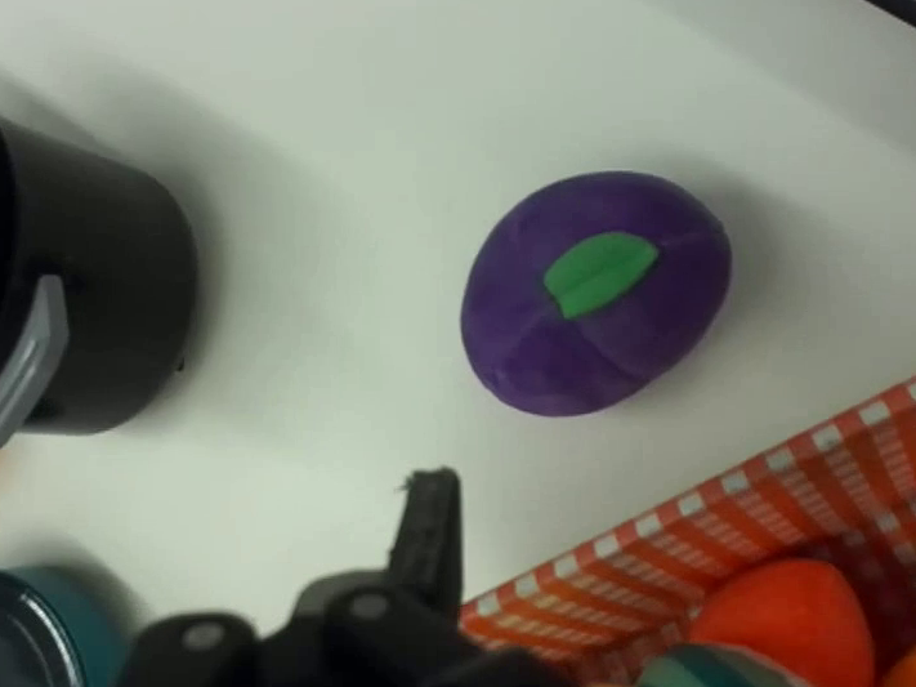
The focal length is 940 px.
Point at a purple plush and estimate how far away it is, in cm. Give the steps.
Location: (598, 293)
Endpoints: (490, 390), (687, 193)
Span in pixels = sqrt((687 - 490)^2 + (390 - 193)^2) = 279 px
Real span: about 7.9 cm
Depth = focal length * real span / span in pixels = 940 * 7.9 / 279 = 26.6 cm
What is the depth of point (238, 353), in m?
0.37
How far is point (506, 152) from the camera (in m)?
0.34
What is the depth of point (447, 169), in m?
0.34
